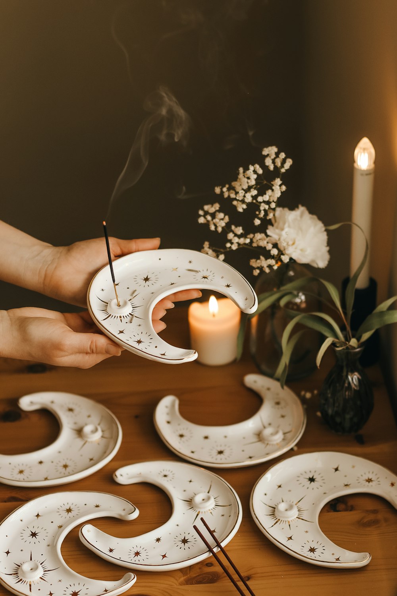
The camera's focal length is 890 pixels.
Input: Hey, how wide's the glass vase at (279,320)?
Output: Approx. 8.1 cm
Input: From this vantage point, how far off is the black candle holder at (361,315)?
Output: Approx. 100.2 cm
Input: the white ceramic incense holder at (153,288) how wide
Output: Approx. 15.5 cm
